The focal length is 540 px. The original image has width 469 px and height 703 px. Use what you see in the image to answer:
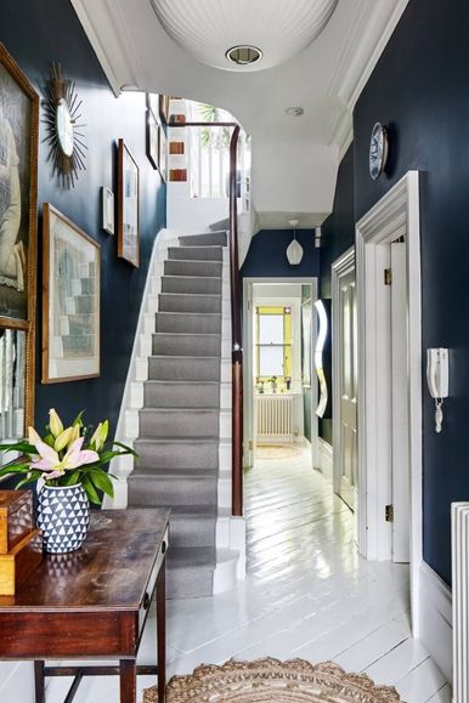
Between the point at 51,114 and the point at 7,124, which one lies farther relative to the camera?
the point at 51,114

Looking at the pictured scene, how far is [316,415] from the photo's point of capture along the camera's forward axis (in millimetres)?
6157

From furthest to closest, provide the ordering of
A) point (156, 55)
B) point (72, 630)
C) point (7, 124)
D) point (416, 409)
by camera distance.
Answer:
point (156, 55) > point (416, 409) > point (7, 124) > point (72, 630)

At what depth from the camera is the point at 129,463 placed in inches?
142

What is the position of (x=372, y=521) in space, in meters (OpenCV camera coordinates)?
(0.87, 1.07, 3.46)

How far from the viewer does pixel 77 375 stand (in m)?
2.59

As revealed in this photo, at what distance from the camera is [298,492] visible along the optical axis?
17.0ft

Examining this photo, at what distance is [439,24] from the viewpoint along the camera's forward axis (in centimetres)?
223

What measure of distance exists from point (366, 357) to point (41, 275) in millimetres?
2076

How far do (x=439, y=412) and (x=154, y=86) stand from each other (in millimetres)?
2774

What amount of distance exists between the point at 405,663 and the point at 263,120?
365 centimetres

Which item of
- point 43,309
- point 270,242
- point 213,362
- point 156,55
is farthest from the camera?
point 270,242

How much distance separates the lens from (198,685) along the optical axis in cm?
210

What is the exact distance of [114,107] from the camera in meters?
3.48

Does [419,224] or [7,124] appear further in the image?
[419,224]

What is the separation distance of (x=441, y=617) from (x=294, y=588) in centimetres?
96

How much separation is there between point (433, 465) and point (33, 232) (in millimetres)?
1888

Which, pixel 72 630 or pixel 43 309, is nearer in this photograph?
pixel 72 630

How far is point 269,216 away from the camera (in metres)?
5.35

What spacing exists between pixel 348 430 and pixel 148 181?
277cm

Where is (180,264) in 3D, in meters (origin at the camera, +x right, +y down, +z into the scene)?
(-0.52, -0.84, 5.21)

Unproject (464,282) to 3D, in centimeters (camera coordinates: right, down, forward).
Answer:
(85, -26, 201)

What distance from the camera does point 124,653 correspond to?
49.8 inches
